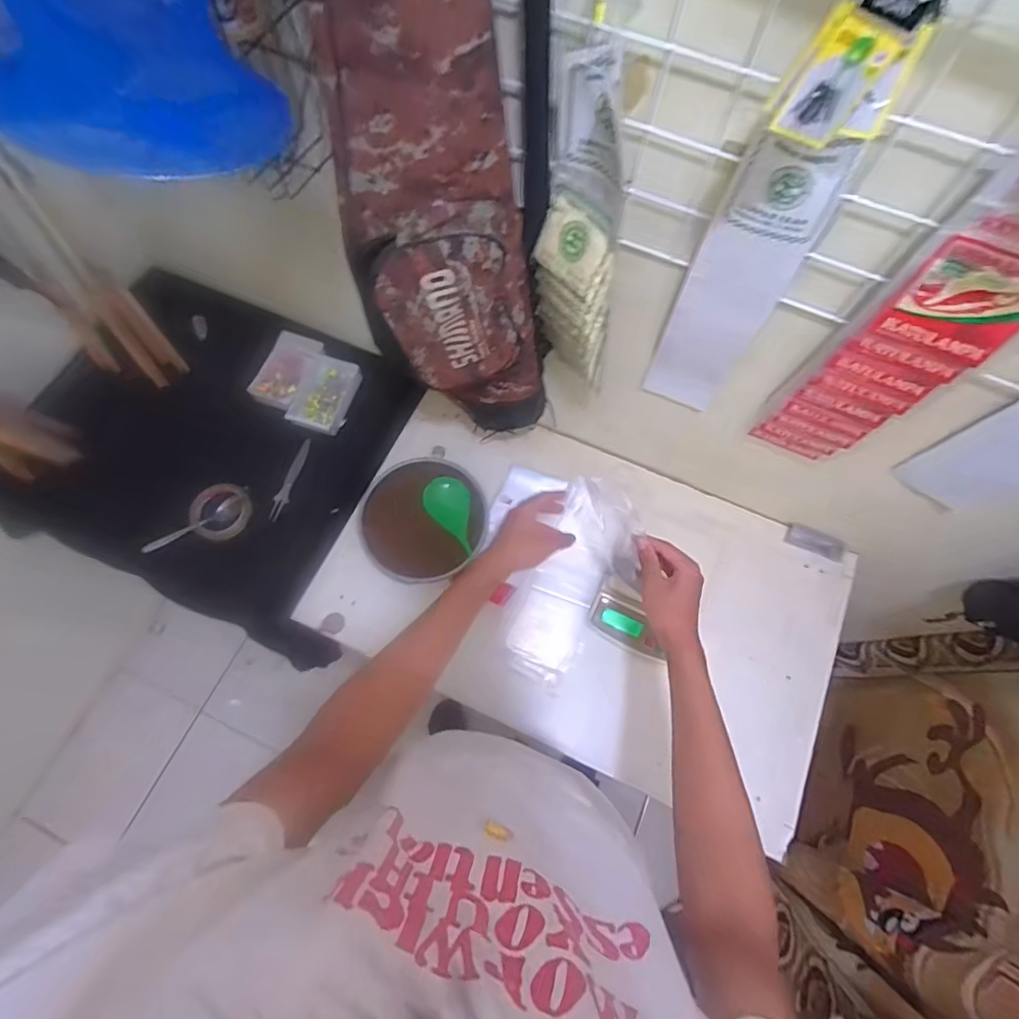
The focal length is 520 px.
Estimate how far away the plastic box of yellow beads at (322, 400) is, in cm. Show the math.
Edges: (340, 359), (309, 429)
True size parallel to the image plane: about 14.1 cm
Size in pixels = sqrt((340 - 309)^2 + (429 - 359)^2) = 77 px
Depth = focal length * true size / size in pixels = 520 * 14.1 / 77 = 95.2 cm
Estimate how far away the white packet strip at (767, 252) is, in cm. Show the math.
Edges: (833, 144), (688, 408)
True size parallel to the image plane: about 32.2 cm
Size in pixels = sqrt((833 - 688)^2 + (408 - 144)^2) = 301 px
Depth = focal length * true size / size in pixels = 520 * 32.2 / 301 = 55.6 cm
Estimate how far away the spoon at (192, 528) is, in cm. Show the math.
Edges: (146, 553), (245, 494)
True size parallel to the image plane: about 19.3 cm
Size in pixels = sqrt((245 - 146)^2 + (553 - 494)^2) = 115 px
Depth = focal length * true size / size in pixels = 520 * 19.3 / 115 = 87.3 cm
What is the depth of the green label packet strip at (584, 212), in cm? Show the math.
Edges: (604, 42), (562, 360)
True size parallel to the image plane: about 33.7 cm
Size in pixels = sqrt((604 - 562)^2 + (360 - 42)^2) = 321 px
Depth = focal length * true size / size in pixels = 520 * 33.7 / 321 = 54.6 cm
